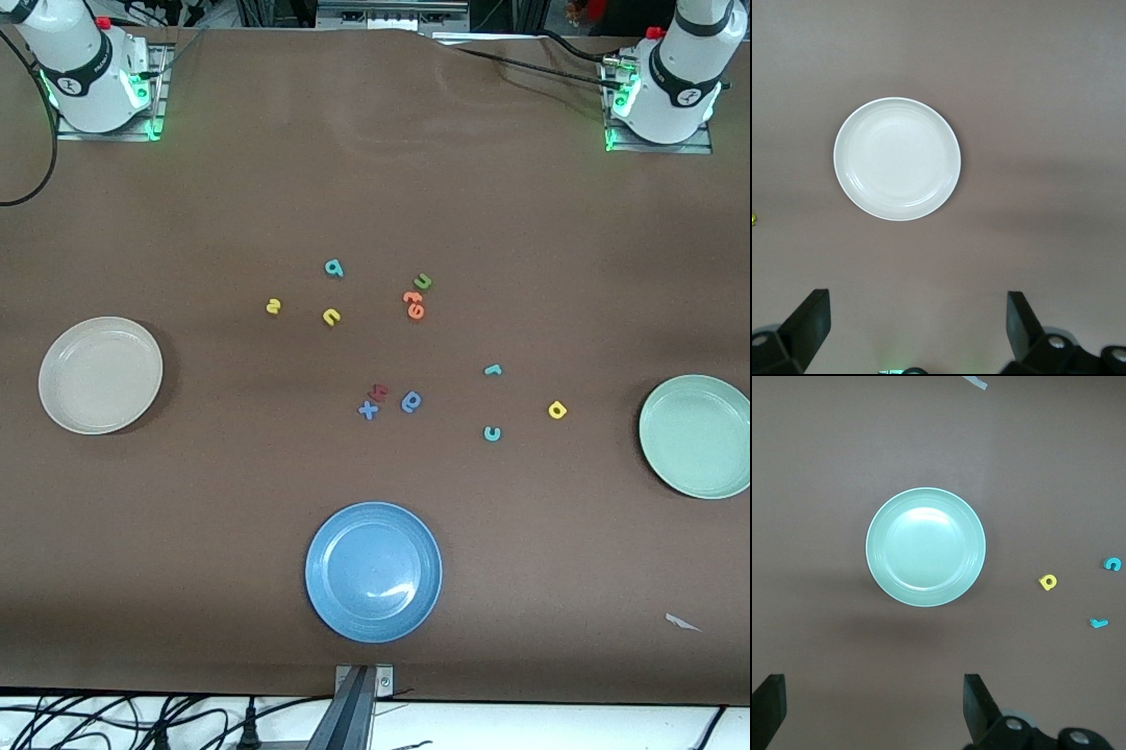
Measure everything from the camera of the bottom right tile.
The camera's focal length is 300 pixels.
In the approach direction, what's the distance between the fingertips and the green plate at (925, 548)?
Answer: 35.9 centimeters
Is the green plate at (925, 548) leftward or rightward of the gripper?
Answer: right
